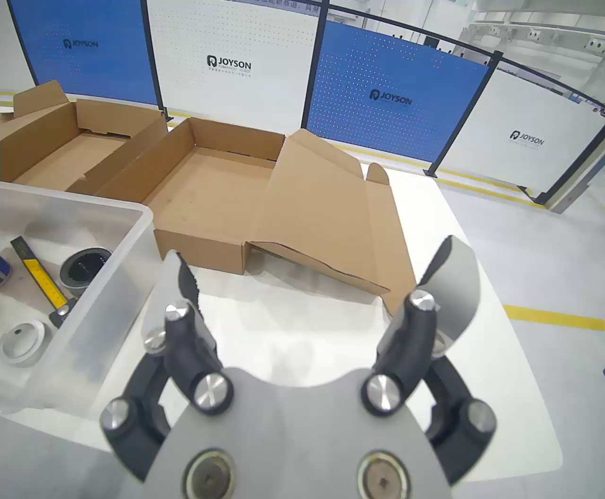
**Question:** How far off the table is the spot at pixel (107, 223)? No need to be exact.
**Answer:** about 3 in

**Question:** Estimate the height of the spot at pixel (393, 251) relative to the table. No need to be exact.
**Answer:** about 0 in

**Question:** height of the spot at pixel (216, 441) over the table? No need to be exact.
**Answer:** about 8 in

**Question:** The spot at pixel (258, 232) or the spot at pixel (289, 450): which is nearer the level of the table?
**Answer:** the spot at pixel (258, 232)

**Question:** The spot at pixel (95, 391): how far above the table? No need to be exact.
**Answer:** about 0 in

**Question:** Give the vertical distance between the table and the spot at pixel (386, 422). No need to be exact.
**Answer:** about 8 in

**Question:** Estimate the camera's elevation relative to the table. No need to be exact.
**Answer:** about 11 in

